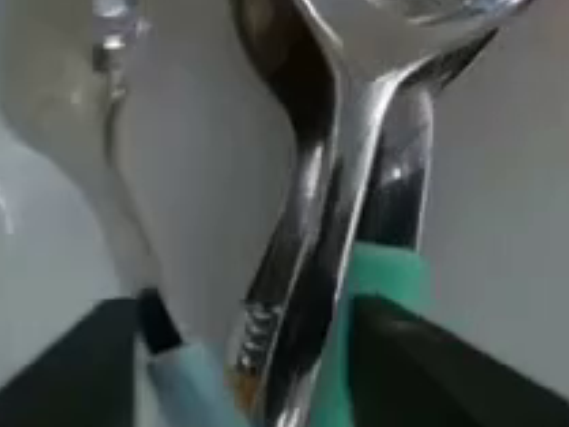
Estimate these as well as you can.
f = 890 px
what is distance of pixel (96,178) to the camera
Use cm. Return JSON.
Answer: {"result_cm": 13.0}
Distance from camera to the spoon handles @ (268,425): does it exceed 8.2 cm? Return JSON.
Answer: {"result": true}
Measure how far the spoon handles @ (268,425) and pixel (423,251) are from each other. Use cm. Return JSON.
Answer: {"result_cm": 3.9}
Which is more close to camera, pixel (31,417) or pixel (309,72)? Return JSON.
Answer: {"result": "pixel (31,417)"}
Looking at this photo, what's the depth of pixel (491,82) in cm? Return JSON.
Answer: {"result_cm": 13.9}
Determine whether pixel (368,286) or pixel (423,251) is closer to the camera. Return JSON.
Answer: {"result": "pixel (368,286)"}
